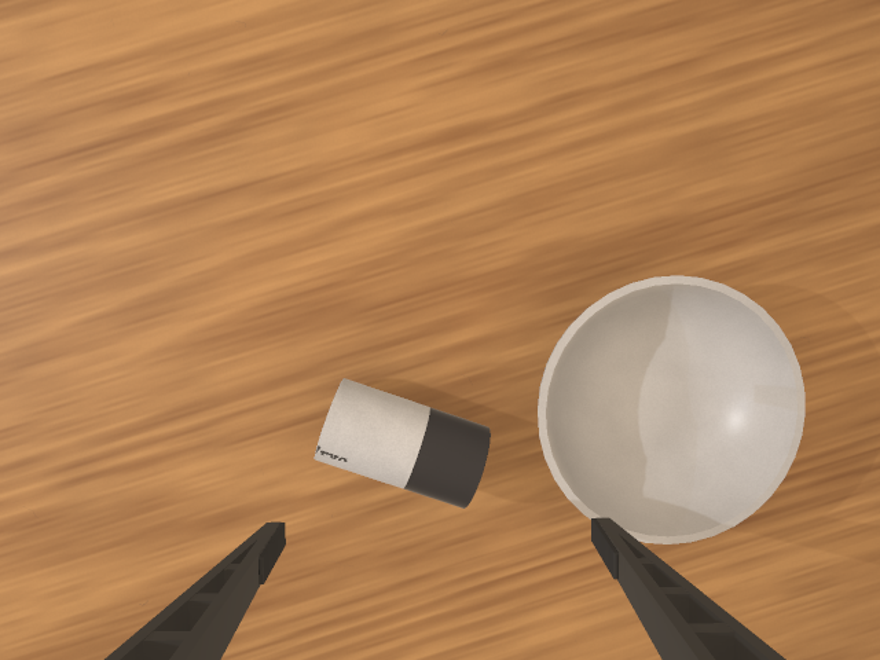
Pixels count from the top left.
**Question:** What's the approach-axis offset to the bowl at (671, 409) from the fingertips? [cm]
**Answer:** Roughly 9.2 centimeters

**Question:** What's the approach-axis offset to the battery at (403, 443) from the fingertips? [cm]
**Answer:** Roughly 5.9 centimeters

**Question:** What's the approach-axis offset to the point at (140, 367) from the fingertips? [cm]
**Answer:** Roughly 8.9 centimeters

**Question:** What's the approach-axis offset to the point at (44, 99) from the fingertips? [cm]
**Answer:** Roughly 9.0 centimeters

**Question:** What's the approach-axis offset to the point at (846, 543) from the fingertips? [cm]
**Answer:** Roughly 9.7 centimeters

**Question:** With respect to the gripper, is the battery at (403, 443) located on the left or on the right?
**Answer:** Left

